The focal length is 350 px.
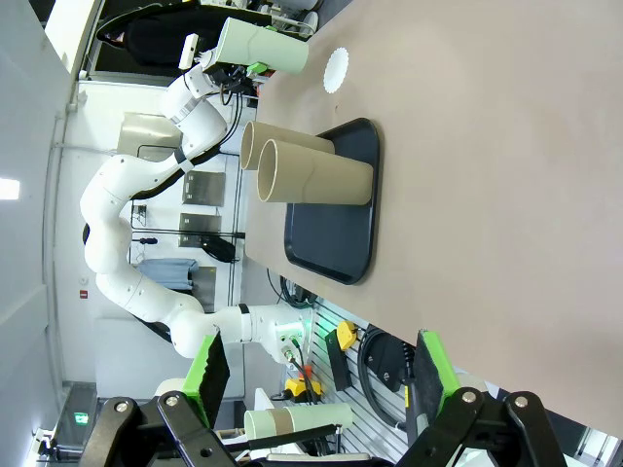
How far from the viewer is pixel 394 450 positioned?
0.628m

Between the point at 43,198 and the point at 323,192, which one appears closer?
the point at 323,192

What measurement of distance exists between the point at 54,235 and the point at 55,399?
207.7 centimetres

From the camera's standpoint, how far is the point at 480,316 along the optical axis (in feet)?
1.086

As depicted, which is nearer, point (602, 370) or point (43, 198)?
point (602, 370)

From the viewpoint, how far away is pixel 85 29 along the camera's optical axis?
313.2 centimetres

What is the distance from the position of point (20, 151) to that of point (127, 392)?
10.557 feet

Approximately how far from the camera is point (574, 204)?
240 mm

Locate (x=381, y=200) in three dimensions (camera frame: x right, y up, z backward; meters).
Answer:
(0.097, 0.060, -0.499)

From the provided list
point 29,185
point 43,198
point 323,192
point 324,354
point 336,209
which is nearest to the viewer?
point 323,192

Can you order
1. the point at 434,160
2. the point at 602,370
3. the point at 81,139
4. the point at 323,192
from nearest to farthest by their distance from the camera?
the point at 602,370
the point at 434,160
the point at 323,192
the point at 81,139

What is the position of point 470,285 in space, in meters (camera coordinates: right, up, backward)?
(0.165, -0.046, -0.346)

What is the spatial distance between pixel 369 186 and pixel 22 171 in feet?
11.623

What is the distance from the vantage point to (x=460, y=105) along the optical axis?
0.360m

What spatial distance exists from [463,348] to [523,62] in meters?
0.308

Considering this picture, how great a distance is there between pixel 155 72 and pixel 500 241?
471.9 cm

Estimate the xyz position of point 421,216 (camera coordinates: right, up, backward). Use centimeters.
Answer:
(13.3, 3.2, -42.1)

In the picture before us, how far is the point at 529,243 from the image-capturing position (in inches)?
11.15

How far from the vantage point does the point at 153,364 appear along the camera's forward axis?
4.039m

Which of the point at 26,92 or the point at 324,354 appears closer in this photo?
the point at 324,354

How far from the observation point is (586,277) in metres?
0.227

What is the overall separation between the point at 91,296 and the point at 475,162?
180.26 inches

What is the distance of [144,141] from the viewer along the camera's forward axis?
3.857 meters
